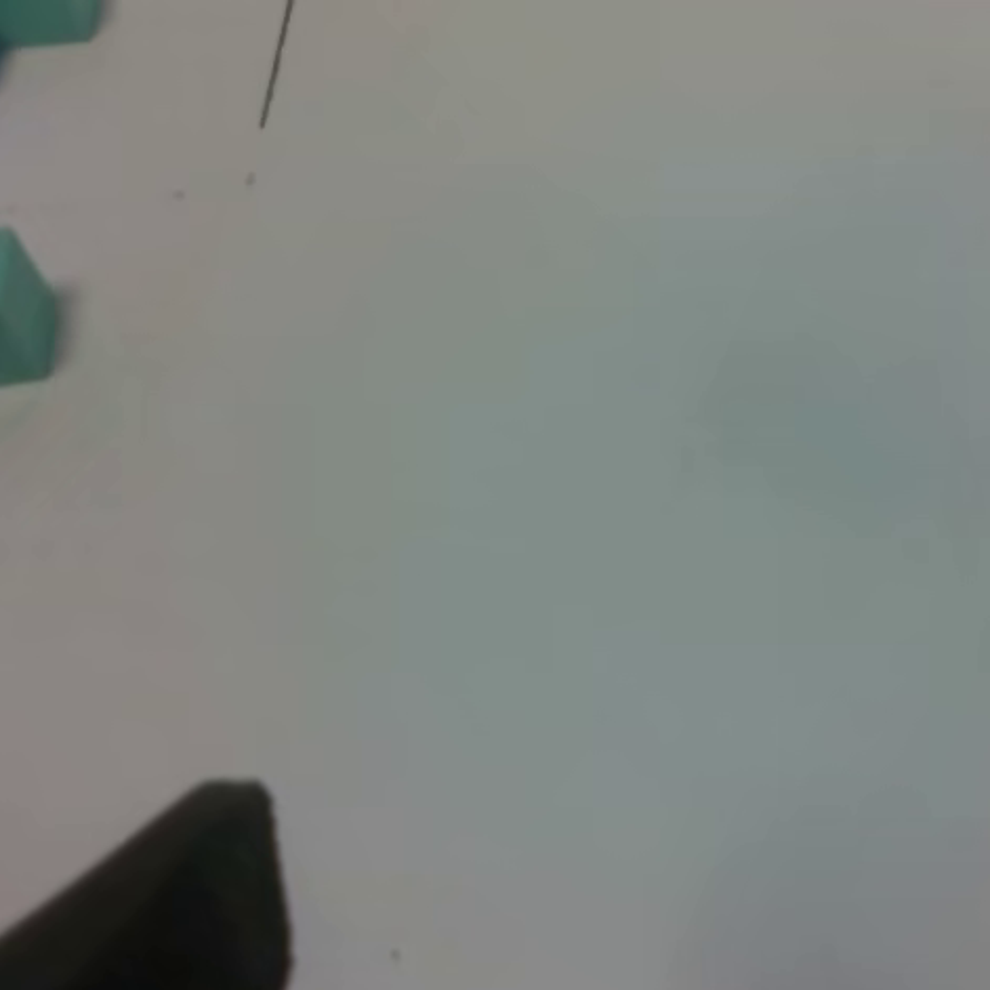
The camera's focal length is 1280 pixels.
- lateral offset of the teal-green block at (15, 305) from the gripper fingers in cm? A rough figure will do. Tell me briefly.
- 22 cm left, roughly.
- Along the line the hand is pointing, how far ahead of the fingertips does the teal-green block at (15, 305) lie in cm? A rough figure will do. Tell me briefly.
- Around 36 cm forward.
